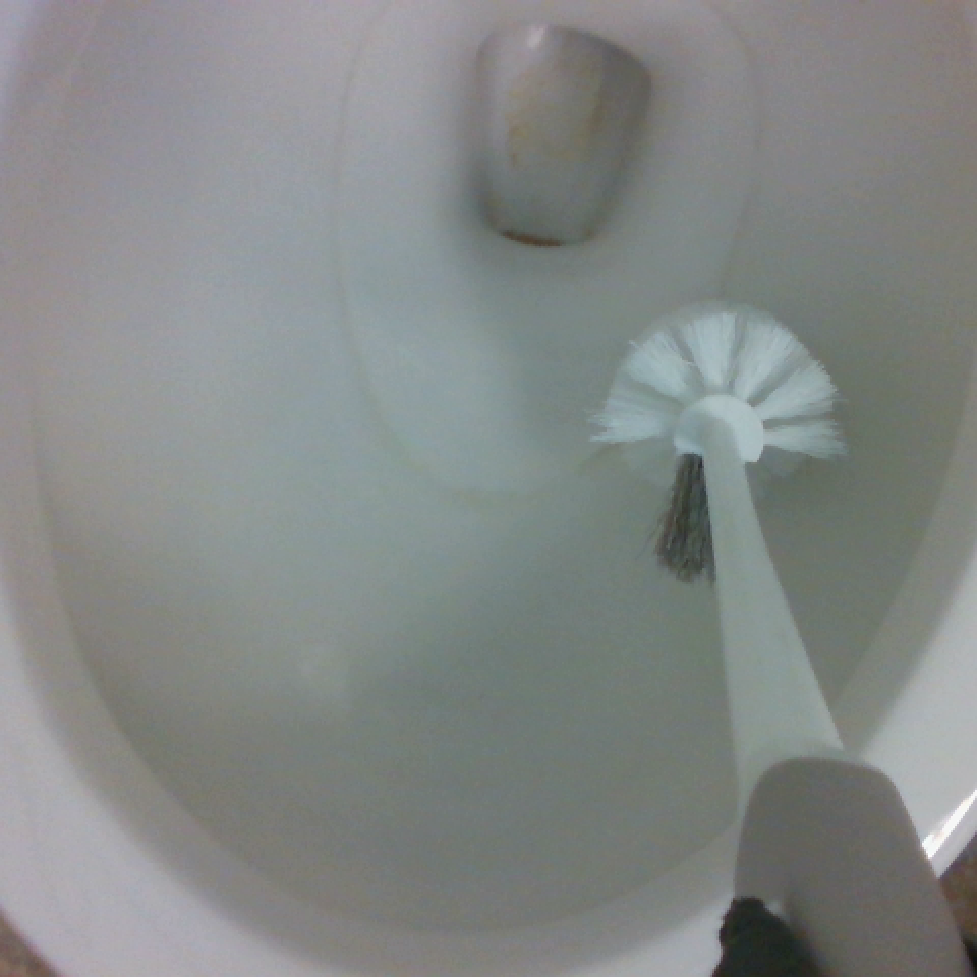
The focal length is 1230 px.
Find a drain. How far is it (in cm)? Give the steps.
Pixel: (558, 135)
Edge pixels: (472, 128), (636, 144)
Size in pixels = sqrt((636 - 472)**2 + (144 - 128)**2) = 165 px
True size ~ 7.2 cm
Depth = focal length * true size / size in pixels = 1230 * 7.2 / 165 = 53.7 cm
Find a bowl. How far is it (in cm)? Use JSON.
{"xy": [296, 613], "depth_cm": 43.1}
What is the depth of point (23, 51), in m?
0.305
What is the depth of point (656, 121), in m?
0.529
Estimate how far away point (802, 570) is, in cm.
40.3
